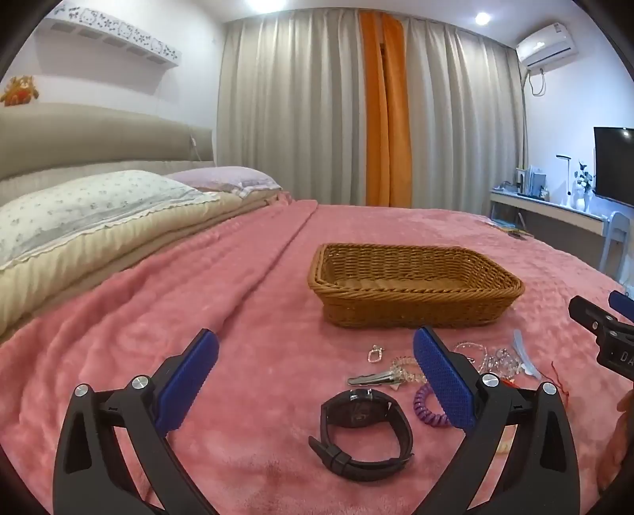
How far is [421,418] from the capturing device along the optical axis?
5.95 inches

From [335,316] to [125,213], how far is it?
0.437m

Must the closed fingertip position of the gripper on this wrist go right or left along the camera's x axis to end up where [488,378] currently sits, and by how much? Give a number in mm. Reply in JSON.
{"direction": "right", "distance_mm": 57}

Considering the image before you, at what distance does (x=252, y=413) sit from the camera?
0.161m

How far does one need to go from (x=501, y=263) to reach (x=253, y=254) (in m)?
0.595

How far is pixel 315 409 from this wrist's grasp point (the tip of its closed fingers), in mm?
91

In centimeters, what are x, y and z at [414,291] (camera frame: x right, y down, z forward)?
(10.2, 3.1, 24.0)

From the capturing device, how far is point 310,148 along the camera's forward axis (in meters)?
1.948

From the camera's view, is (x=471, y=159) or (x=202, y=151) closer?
(x=202, y=151)

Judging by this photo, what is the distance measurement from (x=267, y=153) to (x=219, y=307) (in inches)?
80.57

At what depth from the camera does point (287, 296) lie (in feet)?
1.167

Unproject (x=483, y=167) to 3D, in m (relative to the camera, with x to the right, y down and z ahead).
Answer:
(1.604, -0.913, 1.821)

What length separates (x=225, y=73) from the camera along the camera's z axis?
1.753 meters

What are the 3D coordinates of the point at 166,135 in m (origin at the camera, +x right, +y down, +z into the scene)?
(-0.859, -0.726, 1.064)

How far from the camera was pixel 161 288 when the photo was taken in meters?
0.325

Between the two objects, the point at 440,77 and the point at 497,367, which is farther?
the point at 440,77

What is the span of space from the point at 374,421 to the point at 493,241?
0.799 meters

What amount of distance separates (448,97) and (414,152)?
28.19 inches

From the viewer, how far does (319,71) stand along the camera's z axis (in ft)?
5.595

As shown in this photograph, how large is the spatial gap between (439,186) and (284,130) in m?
1.484

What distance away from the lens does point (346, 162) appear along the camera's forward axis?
194.4 cm

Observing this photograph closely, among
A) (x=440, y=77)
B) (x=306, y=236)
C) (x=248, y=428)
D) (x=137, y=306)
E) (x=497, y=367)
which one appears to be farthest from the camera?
(x=440, y=77)

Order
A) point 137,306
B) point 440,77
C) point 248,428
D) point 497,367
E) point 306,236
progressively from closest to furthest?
point 248,428 < point 497,367 < point 137,306 < point 306,236 < point 440,77

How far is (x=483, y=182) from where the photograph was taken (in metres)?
1.861

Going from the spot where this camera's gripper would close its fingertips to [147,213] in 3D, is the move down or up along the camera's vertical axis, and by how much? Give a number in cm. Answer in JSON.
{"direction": "up", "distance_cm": 13.7}

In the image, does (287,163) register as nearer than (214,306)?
No

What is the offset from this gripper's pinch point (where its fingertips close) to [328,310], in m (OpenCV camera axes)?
(0.014, 0.021, 0.149)
